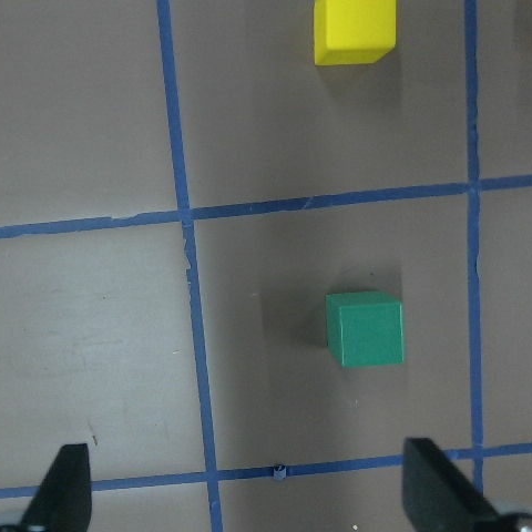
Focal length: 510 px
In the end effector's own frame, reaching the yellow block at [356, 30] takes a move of 3.7 inches to the right, 8.0 inches up and 9.1 inches forward.
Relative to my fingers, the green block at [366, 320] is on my right.
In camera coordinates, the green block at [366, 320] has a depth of 15.6 inches.
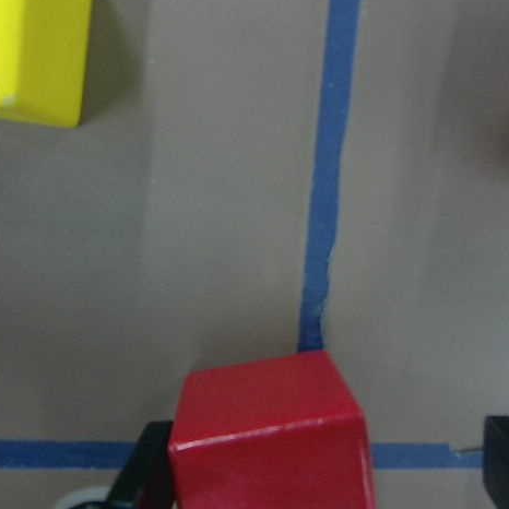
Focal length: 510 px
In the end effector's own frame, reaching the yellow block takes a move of 2.7 inches to the left, 4.2 inches up and 1.7 inches back.
